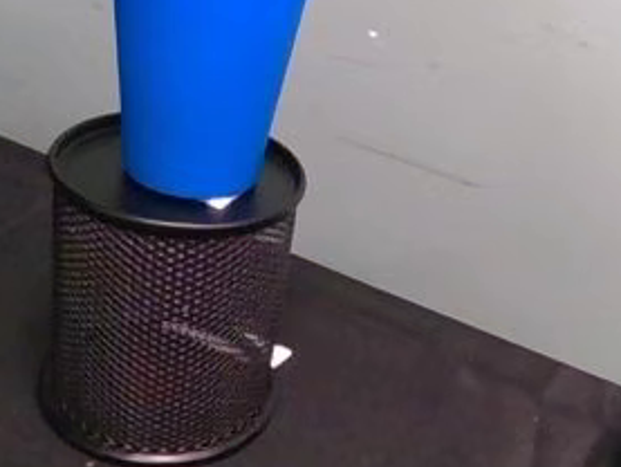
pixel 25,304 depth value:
0.37 m
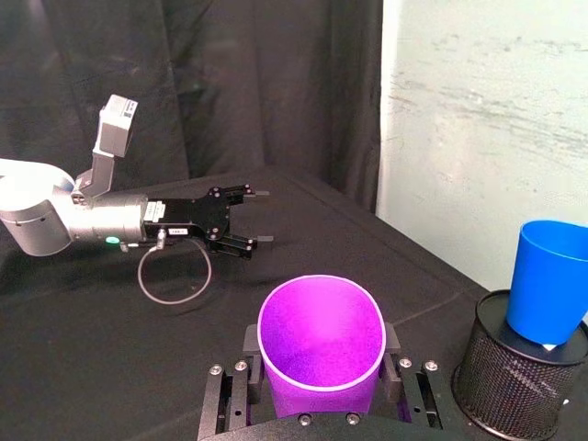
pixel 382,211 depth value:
1.11 m
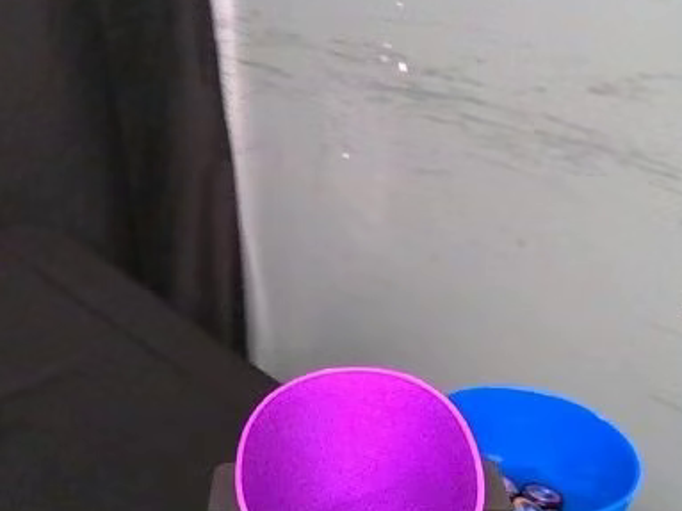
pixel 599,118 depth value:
0.57 m
